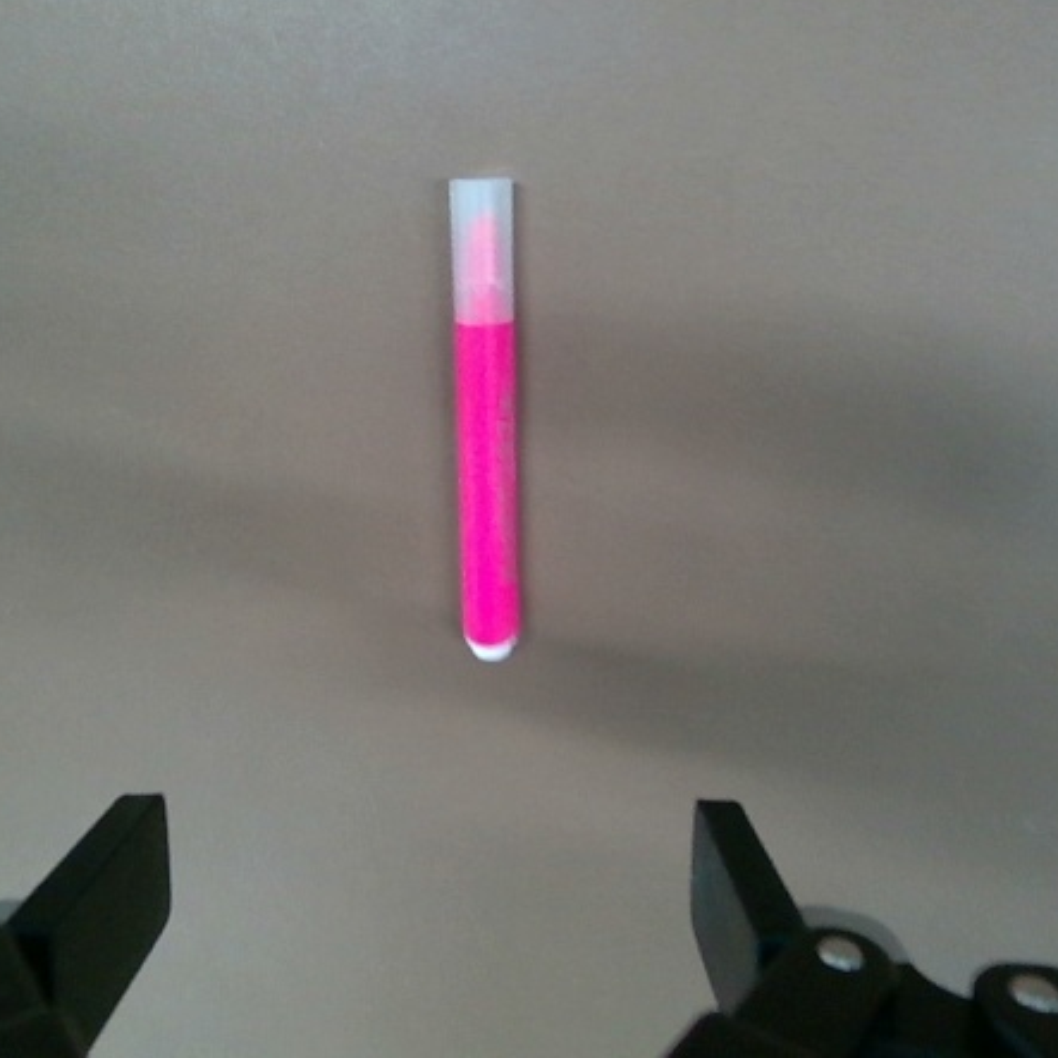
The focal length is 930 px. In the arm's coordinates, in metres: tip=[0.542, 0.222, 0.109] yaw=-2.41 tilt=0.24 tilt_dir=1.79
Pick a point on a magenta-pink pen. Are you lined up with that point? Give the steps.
Magenta-pink pen: at (478, 199)
Spot straight below the gripper: (503, 586)
Error right in the picture: about -0.005 m
Error up in the picture: about 0.104 m
Picture right, in the arm's axes = (cos(yaw), sin(yaw)) = (cos(-2.41), sin(-2.41)) = (-0.744, -0.668)
Picture up, in the arm's axes = (-sin(yaw), cos(yaw)) = (0.668, -0.744)
Move = error right * picture right + error up * picture up = -0.005 * (-0.744, -0.668) + 0.104 * (0.668, -0.744) = (0.073, -0.074) m
Target = tip + move = (0.542, 0.222) + (0.073, -0.074) = (0.615, 0.148) m
Length of the move = sqrt(0.073^2 + (-0.074)^2) = 0.104 m
Lined up (within 0.02 m)? 0.104 >= 0.02, so no
